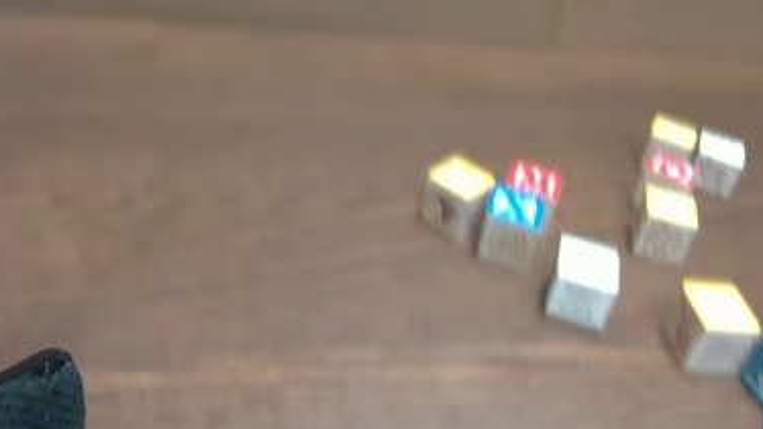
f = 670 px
My fingers vs the yellow block at pixel x=715, y=297: how far apart, left to right (centimetres)? No need to be exact. Say it as you would aloud.
Answer: fifteen centimetres to the right
Looking at the image, does the sketch block at pixel x=584, y=287 sit to the right of the end effector? Reply YES or NO.
Answer: YES
What's the along-axis gap between the gripper tips and the yellow block at pixel x=715, y=297 (centimetres)? No need to be exact. Say it as you would aloud.
Answer: nineteen centimetres
Report the depth value at the sketch block at pixel x=584, y=287. Measure in centimetres. No need to be exact. Say it as you would aloud.
Answer: thirty-three centimetres
